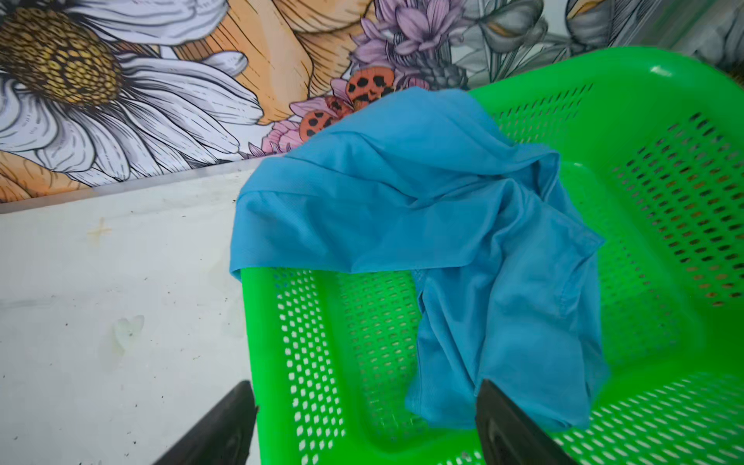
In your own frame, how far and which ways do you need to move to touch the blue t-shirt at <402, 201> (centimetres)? right by 3.9 cm / up by 1.1 cm / forward by 17.9 cm
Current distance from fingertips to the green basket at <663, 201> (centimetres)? approximately 31.2 cm
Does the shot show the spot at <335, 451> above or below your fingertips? below
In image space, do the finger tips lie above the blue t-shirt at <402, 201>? no
